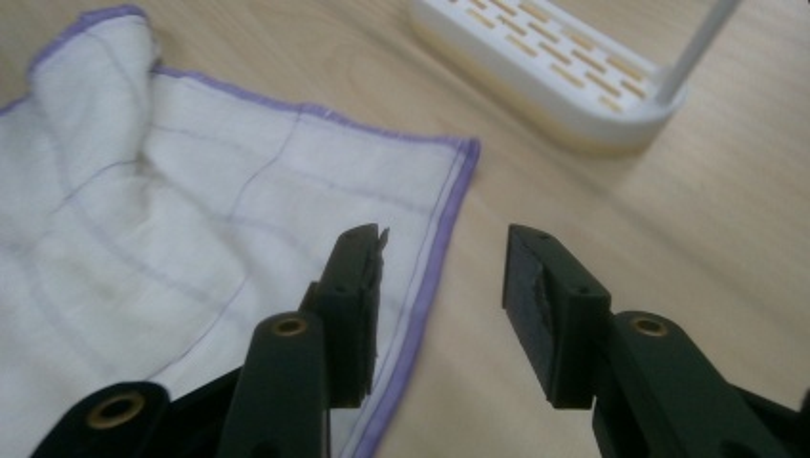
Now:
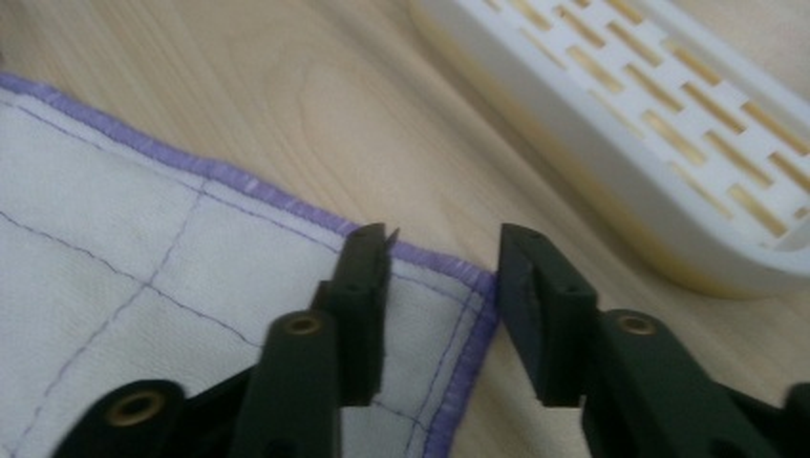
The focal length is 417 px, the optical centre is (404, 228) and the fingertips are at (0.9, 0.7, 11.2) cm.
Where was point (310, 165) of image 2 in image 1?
[360, 104]
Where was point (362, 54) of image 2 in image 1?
[383, 49]
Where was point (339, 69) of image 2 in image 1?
[371, 58]
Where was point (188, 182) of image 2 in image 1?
[288, 115]
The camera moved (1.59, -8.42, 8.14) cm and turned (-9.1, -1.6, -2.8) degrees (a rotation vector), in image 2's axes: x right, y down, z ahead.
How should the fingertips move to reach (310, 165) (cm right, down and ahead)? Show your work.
In image 1: (360, 104)
Lens distortion: small
Without the rotation = (360, 104) rotated by (9.1, 1.6, 2.8) degrees = (378, 26)
Shift in y = 26 - 165 = -139 px
Pixels from centre = 26 - 228 = -202 px
Depth = (focal length × move down - pixels from centre × move ahead) / shift = (417 × (-8.42) - (-202) × 8.14) / (-139) = (-3511.14 - (-1644.28)) / (-139) = -1866.86 / (-139) = 13.4 cm
Right of the camera = (x - centre x) × depth / focal length = (310 - 404) × 13.4 / 417 = -3.0 cm
Down from the camera = (y - centre y) × depth / focal length = (165 - 228) × 13.4 / 417 = -2.0 cm
Offset = (right, down, depth) - fingertips = (-3.0, -2.0, 13.4) - (0.9, 0.7, 11.2) = (-3.9, -2.7, 2.2) cm
Between the fingers? no
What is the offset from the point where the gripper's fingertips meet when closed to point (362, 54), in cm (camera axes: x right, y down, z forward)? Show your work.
In image 1: (383, 49)
Lens distortion: small
Without the rotation = (383, 49) rotated by (9.1, 1.6, 2.8) degrees = (405, -36)
Shift in y = -36 - 54 = -90 px
Pixels from centre = -36 - 228 = -264 px
Depth = (focal length × move down - pixels from centre × move ahead) / shift = (417 × (-8.42) - (-264) × 8.14) / (-90) = (-3511.14 - (-2148.96)) / (-90) = -1362.18 / (-90) = 15.1 cm
Right of the camera = (x - centre x) × depth / focal length = (362 - 404) × 15.1 / 417 = -1.5 cm
Down from the camera = (y - centre y) × depth / focal length = (54 - 228) × 15.1 / 417 = -6.3 cm
Offset = (right, down, depth) - fingertips = (-1.5, -6.3, 15.1) - (0.9, 0.7, 11.2) = (-2.4, -7.0, 3.9) cm
Between the fingers? no
